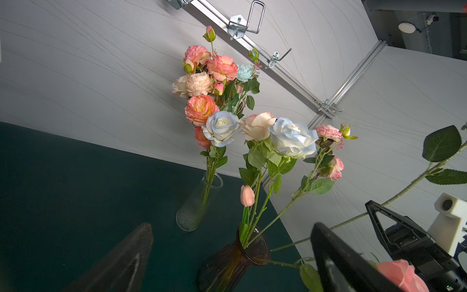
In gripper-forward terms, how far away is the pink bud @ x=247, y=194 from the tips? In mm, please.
221

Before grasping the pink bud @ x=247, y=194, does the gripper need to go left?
Nope

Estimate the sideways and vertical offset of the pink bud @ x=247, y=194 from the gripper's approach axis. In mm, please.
37 right and 180 down

